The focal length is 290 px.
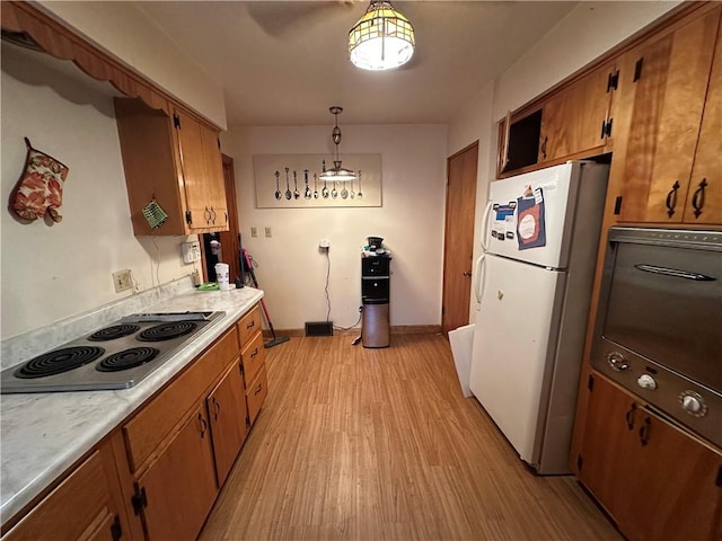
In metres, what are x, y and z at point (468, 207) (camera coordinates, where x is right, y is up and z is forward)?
(1.04, 0.60, 2.84)

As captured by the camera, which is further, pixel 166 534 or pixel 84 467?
pixel 166 534

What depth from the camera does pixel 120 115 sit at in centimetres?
161

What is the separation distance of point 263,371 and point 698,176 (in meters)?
2.45

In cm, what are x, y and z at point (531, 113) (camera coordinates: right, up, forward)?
(112, 103, 193)

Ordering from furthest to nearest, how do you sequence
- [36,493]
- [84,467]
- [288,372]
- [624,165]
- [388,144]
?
[388,144]
[288,372]
[624,165]
[84,467]
[36,493]

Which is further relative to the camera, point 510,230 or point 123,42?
point 510,230

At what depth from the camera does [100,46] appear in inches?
47.0

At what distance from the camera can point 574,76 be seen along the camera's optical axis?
60.1 inches

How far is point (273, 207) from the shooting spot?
11.1 feet

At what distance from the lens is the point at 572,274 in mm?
1422

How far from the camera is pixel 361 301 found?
3.51 metres

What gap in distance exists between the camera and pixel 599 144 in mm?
1386

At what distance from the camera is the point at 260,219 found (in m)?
3.42

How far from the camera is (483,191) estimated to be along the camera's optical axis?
8.14ft

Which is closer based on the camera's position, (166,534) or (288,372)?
(166,534)

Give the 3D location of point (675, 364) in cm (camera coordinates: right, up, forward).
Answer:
(113, -34, 106)

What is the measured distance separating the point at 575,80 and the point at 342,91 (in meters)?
1.58

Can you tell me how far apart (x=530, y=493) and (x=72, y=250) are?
2.54 meters

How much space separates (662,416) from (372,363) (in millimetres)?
2161

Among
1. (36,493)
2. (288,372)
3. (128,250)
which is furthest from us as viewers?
(288,372)

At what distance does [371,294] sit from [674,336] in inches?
94.1

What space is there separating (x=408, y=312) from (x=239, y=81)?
2.85 meters
